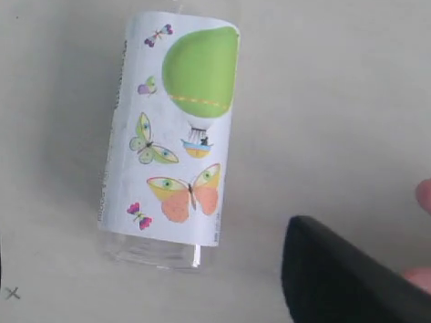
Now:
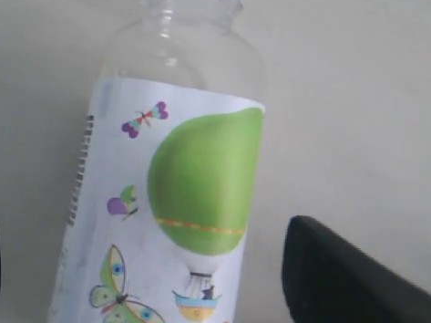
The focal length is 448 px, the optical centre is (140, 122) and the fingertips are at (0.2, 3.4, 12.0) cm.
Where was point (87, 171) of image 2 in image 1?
[124, 72]
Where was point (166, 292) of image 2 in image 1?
[177, 140]
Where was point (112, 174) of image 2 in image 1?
[140, 70]
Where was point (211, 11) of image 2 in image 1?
out of view
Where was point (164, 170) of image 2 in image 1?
[171, 65]
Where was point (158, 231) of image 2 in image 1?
[170, 103]
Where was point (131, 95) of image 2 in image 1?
[149, 21]
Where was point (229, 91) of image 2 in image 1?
[213, 16]
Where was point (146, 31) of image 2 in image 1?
out of view
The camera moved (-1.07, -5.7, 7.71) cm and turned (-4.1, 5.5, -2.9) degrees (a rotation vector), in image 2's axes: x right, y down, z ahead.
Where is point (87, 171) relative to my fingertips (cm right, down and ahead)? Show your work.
Match in image 1: (124, 72)
Lens distortion: small
Corrected for the turn = (124, 72) rotated by (4.1, -5.5, 2.9) degrees = (84, 37)
Shift in y = 37 − 171 = -134 px
Pixels from centre = 37 − 122 = -85 px
Depth = (focal length × move down − pixels from centre × move ahead) ÷ shift = (448 × (-5.7) − (-85) × 7.71) ÷ (-134) = (-2553.6 − (-655.35)) ÷ (-134) = -1898.25 ÷ (-134) = 14.2 cm
Right of the camera = (x − centre x) × depth ÷ focal length = (87 − 140) × 14.2 ÷ 448 = -1.7 cm
Down from the camera = (y − centre y) × depth ÷ focal length = (171 − 122) × 14.2 ÷ 448 = 1.6 cm
Offset = (right, down, depth) − fingertips = (-1.7, 1.6, 14.2) − (0.2, 3.4, 12.0) = (-1.9, -1.8, 2.2) cm
Would closing now pinch that exact spot? no
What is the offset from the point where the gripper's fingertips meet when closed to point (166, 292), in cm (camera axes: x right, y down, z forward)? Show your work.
Match in image 1: (177, 140)
Lens distortion: small
Corrected for the turn = (177, 140) rotated by (4.1, -5.5, 2.9) degrees = (134, 109)
Shift in y = 109 − 292 = -183 px
Pixels from centre = 109 − 122 = -13 px
Depth = (focal length × move down − pixels from centre × move ahead) ÷ shift = (448 × (-5.7) − (-13) × 7.71) ÷ (-183) = (-2553.6 − (-100.23)) ÷ (-183) = -2453.37 ÷ (-183) = 13.4 cm
Right of the camera = (x − centre x) × depth ÷ focal length = (166 − 140) × 13.4 ÷ 448 = 0.8 cm
Down from the camera = (y − centre y) × depth ÷ focal length = (292 − 122) × 13.4 ÷ 448 = 5.1 cm
Offset = (right, down, depth) − fingertips = (0.8, 5.1, 13.4) − (0.2, 3.4, 12.0) = (0.6, 1.7, 1.4) cm
Would closing now pinch that exact spot? no
